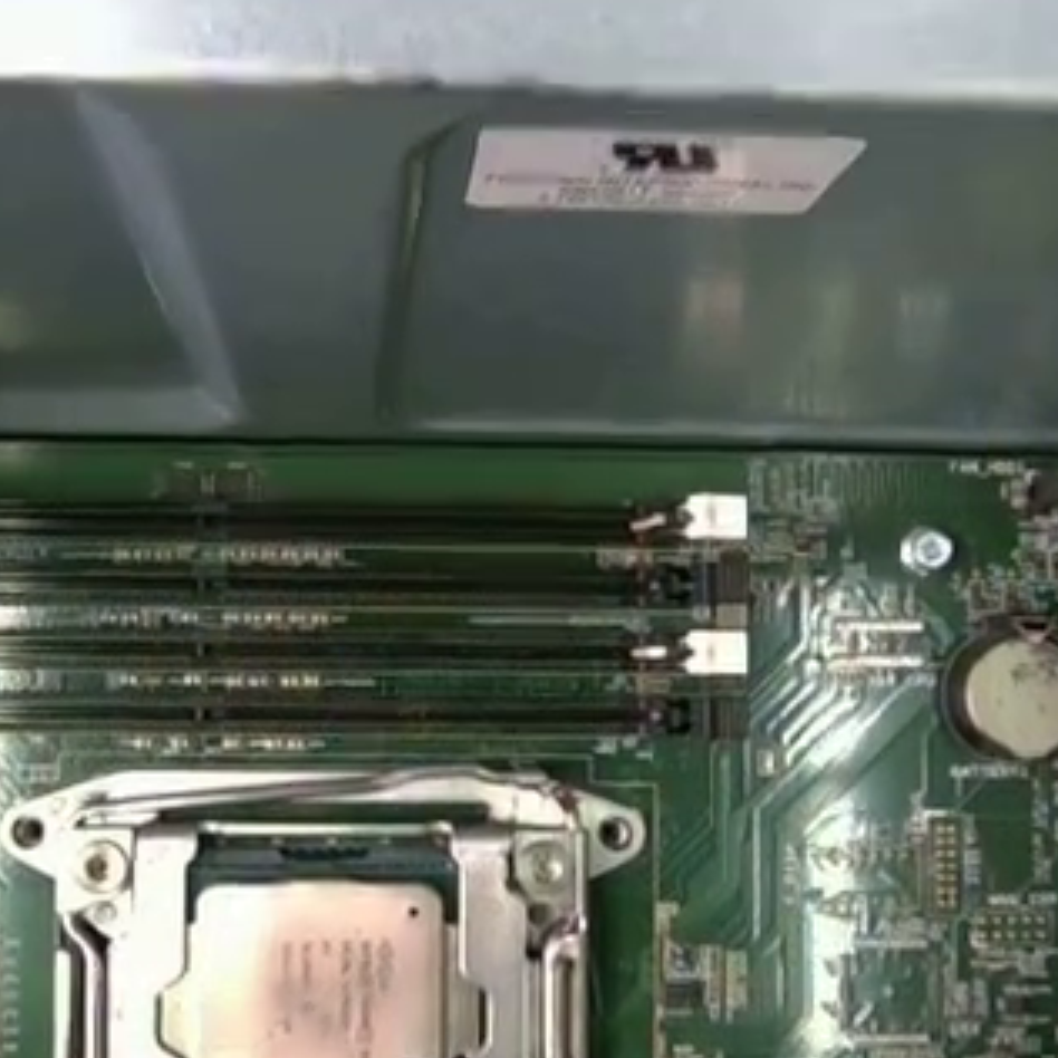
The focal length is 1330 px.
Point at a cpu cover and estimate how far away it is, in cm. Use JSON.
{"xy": [550, 962], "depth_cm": 20.7}
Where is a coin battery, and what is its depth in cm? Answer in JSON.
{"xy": [1019, 688], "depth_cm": 21.3}
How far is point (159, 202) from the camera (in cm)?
11.8
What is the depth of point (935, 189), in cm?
11.1
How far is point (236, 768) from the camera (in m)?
0.212
